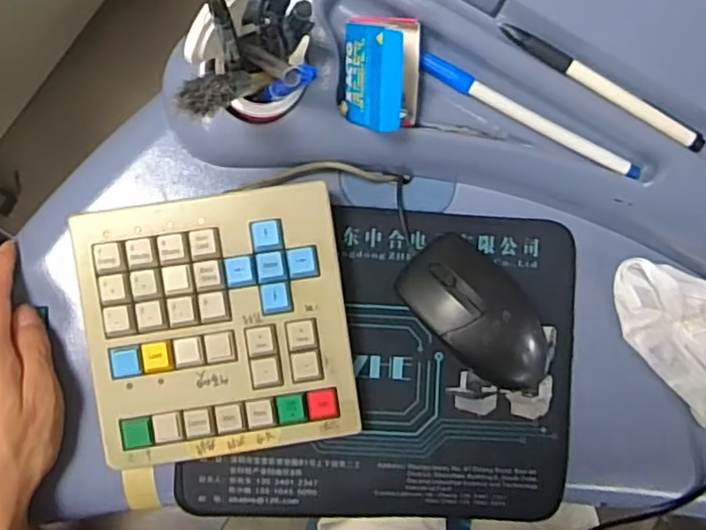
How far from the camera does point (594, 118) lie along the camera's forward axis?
380 mm

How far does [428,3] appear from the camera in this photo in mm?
374

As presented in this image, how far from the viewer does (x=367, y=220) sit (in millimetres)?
422

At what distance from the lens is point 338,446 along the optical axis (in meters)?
0.409

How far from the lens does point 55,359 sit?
400 millimetres

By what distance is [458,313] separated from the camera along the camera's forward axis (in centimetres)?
39.5

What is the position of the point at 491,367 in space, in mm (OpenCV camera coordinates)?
(88, 66, 410)

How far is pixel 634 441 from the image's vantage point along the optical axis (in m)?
0.440

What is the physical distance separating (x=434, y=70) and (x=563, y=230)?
14.0 centimetres

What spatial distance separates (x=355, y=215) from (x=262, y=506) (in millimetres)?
199

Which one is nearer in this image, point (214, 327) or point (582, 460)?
point (214, 327)

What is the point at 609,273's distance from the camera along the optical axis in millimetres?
431

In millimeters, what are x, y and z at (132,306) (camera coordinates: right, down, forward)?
(-130, 24, 377)

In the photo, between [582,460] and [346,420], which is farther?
[582,460]

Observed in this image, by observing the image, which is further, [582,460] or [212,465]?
[582,460]

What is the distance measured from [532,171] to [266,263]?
0.179 metres

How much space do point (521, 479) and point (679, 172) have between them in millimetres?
215

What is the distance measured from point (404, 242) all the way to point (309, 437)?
138 mm

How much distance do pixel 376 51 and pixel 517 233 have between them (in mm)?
160

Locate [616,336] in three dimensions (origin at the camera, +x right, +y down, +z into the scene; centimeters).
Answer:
(17.8, 4.8, 43.5)

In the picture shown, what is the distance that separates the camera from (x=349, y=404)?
1.287 feet
